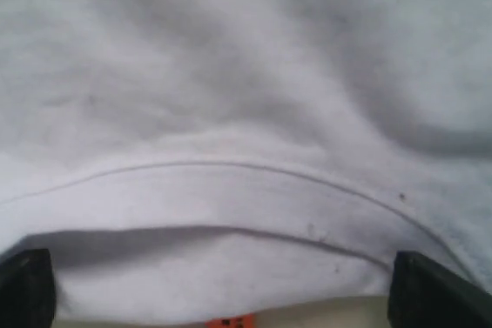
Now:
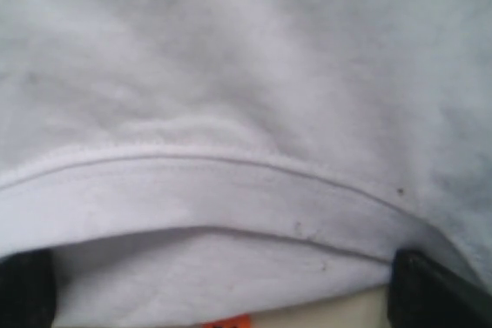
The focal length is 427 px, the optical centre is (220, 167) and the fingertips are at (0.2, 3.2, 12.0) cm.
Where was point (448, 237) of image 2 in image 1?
[450, 248]
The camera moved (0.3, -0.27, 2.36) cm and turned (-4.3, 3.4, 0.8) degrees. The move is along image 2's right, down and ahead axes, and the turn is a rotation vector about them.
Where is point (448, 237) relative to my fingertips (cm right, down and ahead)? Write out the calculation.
Same point in image 1: (450, 248)
Lens distortion: small
Without the rotation = (450, 248) rotated by (4.3, -3.4, -0.8) degrees = (417, 210)
Parallax in x = 417 - 448 = -31 px
Pixels from centre = 417 - 220 = 197 px
Depth = (focal length * move right - pixels from centre * move ahead) / parallax = (427 * 0.3 - 197 * 2.36) / (-31) = (128.1 - 464.92) / (-31) = -336.82 / (-31) = 10.9 cm
Right of the camera = (x - centre x) * depth / focal length = (448 - 220) * 10.9 / 427 = 5.8 cm
Down from the camera = (y - centre y) * depth / focal length = (237 - 167) * 10.9 / 427 = 1.8 cm
Offset = (right, down, depth) - fingertips = (5.8, 1.8, 10.9) - (0.2, 3.2, 12.0) = (5.6, -1.4, -1.1) cm
If I closed now, would that point be between the fingertips? no
